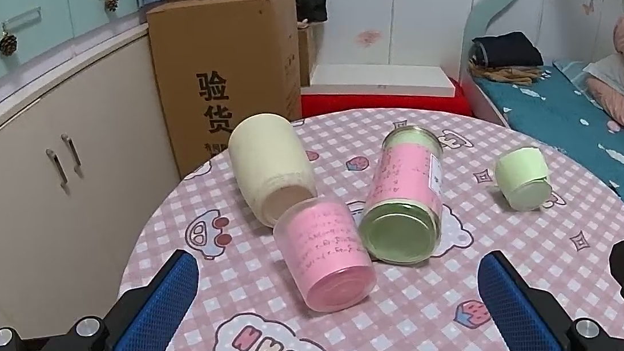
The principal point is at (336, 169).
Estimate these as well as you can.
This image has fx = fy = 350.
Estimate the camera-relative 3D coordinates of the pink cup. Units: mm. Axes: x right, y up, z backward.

(-15, -60, -244)

